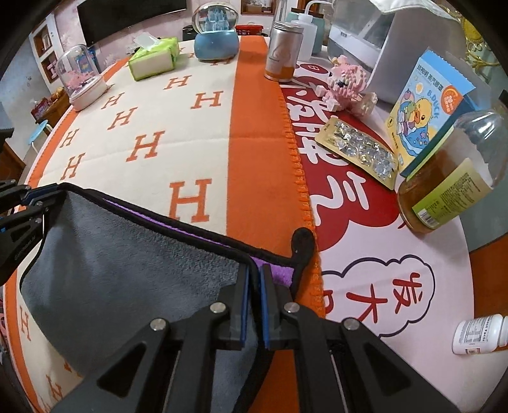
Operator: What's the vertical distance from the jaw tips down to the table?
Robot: 2.5 centimeters
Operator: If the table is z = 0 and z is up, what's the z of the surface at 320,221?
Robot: 0.0 centimeters
